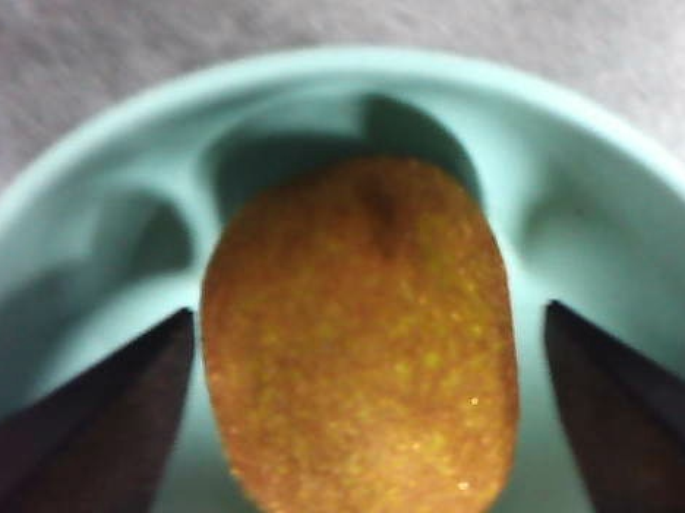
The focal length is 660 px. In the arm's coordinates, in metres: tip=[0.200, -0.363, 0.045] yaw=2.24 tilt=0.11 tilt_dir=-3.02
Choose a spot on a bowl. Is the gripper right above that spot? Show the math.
Bowl: at (624, 193)
Going straight down, the gripper lands at: (378, 323)
Gap right in the image: about 0.047 m
Gap up in the image: about 0.022 m
Image right, in the arm's axes = (cos(yaw), sin(yaw)) = (cos(2.24), sin(2.24)) = (-0.620, 0.784)
Image up, in the arm's axes = (-sin(yaw), cos(yaw)) = (-0.784, -0.620)
Move = gap right * image right + gap up * image up = 0.047 * (-0.620, 0.784) + 0.022 * (-0.784, -0.620) = (-0.046, 0.023) m
New position = tip + move = (0.200, -0.363) + (-0.046, 0.023) = (0.154, -0.340) m
Length of the move = sqrt((-0.046)^2 + 0.023^2) = 0.051 m
Lined up (within 0.02 m)? 0.051 >= 0.02, so no
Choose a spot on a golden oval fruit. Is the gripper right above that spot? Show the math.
Golden oval fruit: at (362, 322)
Going straight down, the gripper lands at: (378, 323)
Gap right in the image: about -0.004 m
Gap up in the image: about 0.013 m
Image right, in the arm's axes = (cos(yaw), sin(yaw)) = (cos(2.24), sin(2.24)) = (-0.620, 0.784)
Image up, in the arm's axes = (-sin(yaw), cos(yaw)) = (-0.784, -0.620)
Move = gap right * image right + gap up * image up = -0.004 * (-0.620, 0.784) + 0.013 * (-0.784, -0.620) = (-0.008, -0.011) m
New position = tip + move = (0.200, -0.363) + (-0.008, -0.011) = (0.192, -0.374) m
Length of the move = sqrt((-0.008)^2 + (-0.011)^2) = 0.014 m
Lined up (within 0.02 m)? 0.014 < 0.02, so yes
